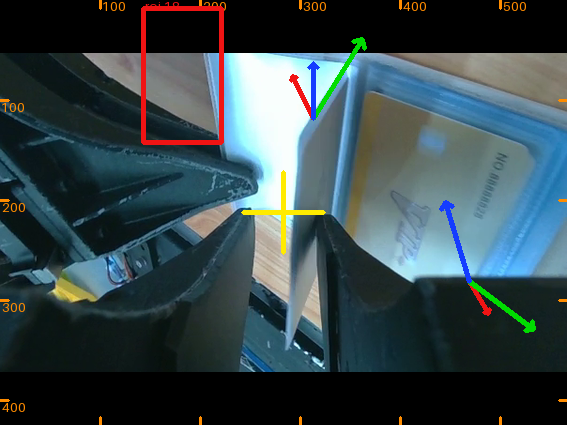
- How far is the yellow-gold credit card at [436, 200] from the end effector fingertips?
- 5.5 cm
